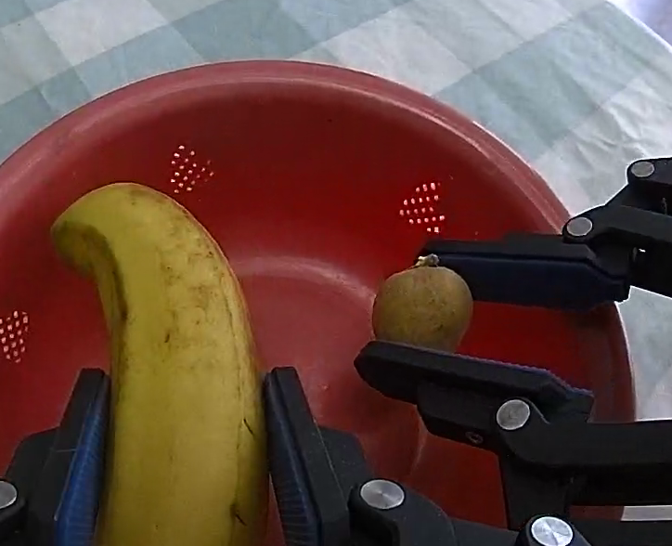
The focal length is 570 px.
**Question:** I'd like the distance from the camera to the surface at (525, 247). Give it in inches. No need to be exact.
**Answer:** Its depth is about 6 in.

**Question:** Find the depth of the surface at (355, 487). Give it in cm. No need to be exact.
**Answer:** Roughly 9 cm from the viewpoint.

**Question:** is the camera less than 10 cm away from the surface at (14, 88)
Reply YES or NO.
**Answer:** NO

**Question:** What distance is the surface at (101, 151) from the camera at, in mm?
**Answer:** Somewhere near 157 mm.

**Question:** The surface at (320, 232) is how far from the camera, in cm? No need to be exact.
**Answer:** Roughly 20 cm from the viewpoint.

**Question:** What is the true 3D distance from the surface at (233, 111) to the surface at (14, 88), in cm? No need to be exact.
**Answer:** Straight line: 13 cm.

